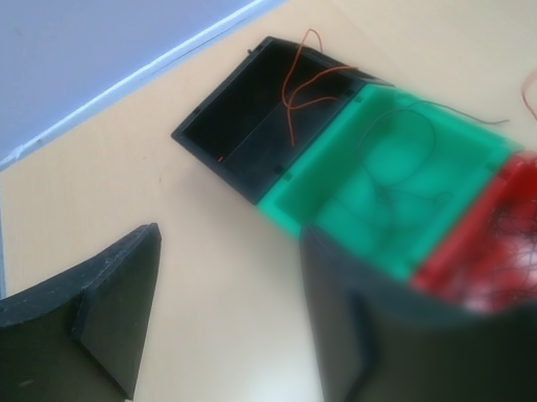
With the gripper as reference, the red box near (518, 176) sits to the right.
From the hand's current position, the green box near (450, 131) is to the right.
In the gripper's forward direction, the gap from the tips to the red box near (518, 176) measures 98mm.
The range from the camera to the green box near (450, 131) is 335mm.
